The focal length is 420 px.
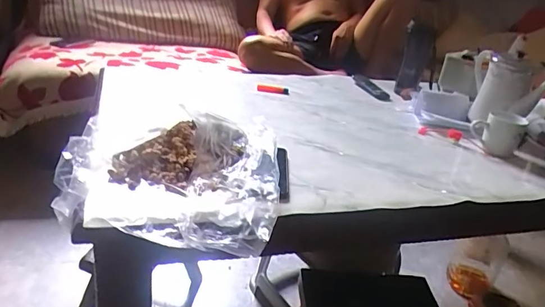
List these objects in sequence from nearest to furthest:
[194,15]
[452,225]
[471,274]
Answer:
[452,225] < [471,274] < [194,15]

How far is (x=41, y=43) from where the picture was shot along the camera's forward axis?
166.6 cm

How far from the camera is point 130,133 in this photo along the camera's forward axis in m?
1.53

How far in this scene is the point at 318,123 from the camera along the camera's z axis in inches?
38.52

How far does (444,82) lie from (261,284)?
0.83 metres

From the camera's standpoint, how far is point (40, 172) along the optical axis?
58.28 inches

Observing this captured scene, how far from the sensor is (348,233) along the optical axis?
2.370ft

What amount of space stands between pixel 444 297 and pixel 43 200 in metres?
1.35

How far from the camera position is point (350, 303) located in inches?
32.22

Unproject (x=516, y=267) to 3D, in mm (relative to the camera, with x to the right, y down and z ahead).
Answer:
(782, 365, 1363)

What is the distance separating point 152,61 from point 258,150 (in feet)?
3.58

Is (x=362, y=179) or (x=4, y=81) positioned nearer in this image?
(x=362, y=179)

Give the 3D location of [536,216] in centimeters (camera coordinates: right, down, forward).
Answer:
(49.6, 11.8, 79.8)

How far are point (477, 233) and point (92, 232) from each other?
67.2 cm

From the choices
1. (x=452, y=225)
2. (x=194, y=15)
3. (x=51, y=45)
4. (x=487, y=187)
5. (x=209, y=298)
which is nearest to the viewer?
(x=452, y=225)

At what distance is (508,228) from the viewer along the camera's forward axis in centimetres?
81.3

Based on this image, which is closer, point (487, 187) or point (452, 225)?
point (452, 225)

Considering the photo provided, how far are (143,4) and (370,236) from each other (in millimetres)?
1652

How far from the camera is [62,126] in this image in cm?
147.7

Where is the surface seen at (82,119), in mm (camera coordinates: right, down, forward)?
(-649, -116, 1449)

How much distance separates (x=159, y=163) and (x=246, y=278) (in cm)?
65.8

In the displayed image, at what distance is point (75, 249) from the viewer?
1.21 metres

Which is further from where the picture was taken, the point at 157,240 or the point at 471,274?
the point at 471,274
